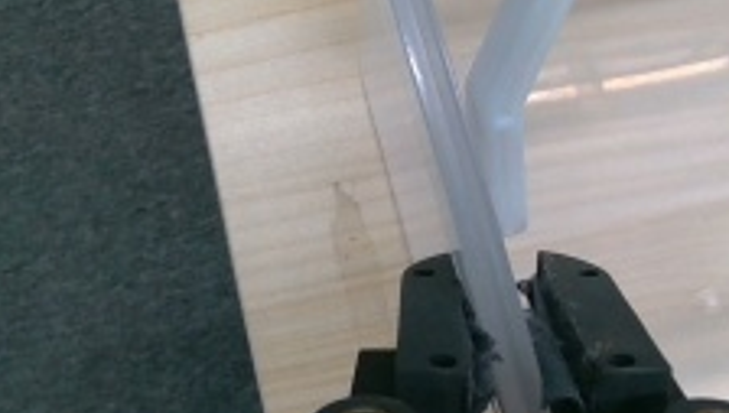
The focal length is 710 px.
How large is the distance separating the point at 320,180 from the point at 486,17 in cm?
6.6

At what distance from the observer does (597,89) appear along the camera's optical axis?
0.197m

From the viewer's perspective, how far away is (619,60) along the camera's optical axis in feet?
0.655

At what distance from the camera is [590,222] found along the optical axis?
0.186 meters

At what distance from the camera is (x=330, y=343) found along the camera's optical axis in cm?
17.8

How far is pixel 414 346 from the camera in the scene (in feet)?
0.275

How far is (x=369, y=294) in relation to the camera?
182 mm

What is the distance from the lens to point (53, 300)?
0.821 meters

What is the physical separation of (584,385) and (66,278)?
833mm

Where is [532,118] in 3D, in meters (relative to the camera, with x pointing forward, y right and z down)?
(0.195, 0.047, -0.024)

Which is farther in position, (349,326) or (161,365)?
(161,365)

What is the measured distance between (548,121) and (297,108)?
0.225 feet

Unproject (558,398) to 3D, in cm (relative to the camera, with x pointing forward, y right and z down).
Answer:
(8.0, 2.3, 2.3)

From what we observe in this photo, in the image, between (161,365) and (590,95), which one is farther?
(161,365)

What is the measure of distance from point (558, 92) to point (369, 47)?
54 millimetres

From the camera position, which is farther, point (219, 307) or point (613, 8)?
point (219, 307)

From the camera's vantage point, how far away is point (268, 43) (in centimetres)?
20.3

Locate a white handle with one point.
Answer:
(528, 37)
